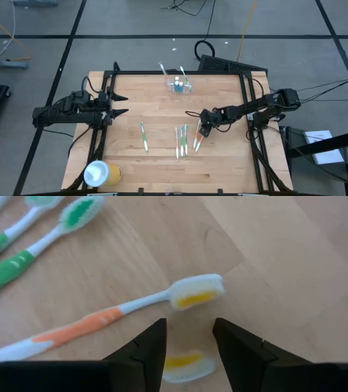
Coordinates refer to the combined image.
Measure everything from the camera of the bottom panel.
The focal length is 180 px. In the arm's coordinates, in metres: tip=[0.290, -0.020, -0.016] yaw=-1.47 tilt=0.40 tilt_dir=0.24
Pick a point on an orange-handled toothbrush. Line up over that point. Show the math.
Orange-handled toothbrush: pixel (108, 318)
Where the gripper would land: (191, 324)
Error right in the picture ≈ -0.048 m
Error up in the picture ≈ 0.005 m
Picture right, in the arm's axes = (cos(yaw), sin(yaw)) = (cos(-1.47), sin(-1.47)) = (0.101, -0.995)
Picture up, in the arm's axes = (-sin(yaw), cos(yaw)) = (0.995, 0.101)
Move = error right * picture right + error up * picture up = -0.048 * (0.101, -0.995) + 0.005 * (0.995, 0.101) = (0.000, 0.048) m
Target = tip + move = (0.290, -0.020) + (0.000, 0.048) = (0.290, 0.028) m
Distance to move = sqrt(0.000^2 + 0.048^2) = 0.048 m
Lined up to begin with (within 0.02 m)? 0.048 >= 0.02, so no
